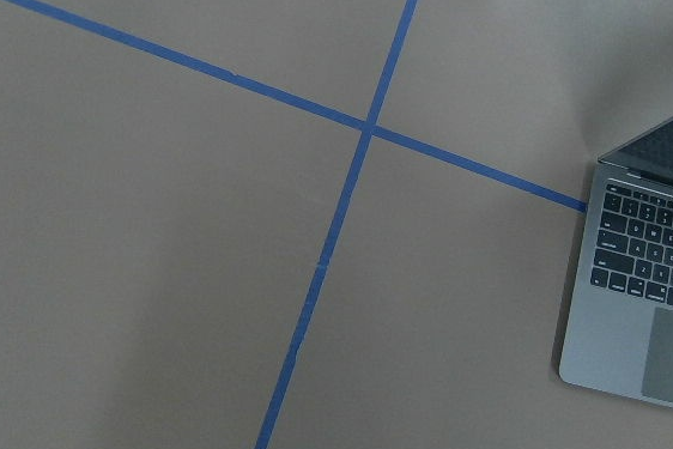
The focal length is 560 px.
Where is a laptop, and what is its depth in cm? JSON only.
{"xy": [649, 338], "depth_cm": 53.2}
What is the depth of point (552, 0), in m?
0.566
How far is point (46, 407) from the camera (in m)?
0.456
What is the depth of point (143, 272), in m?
0.479
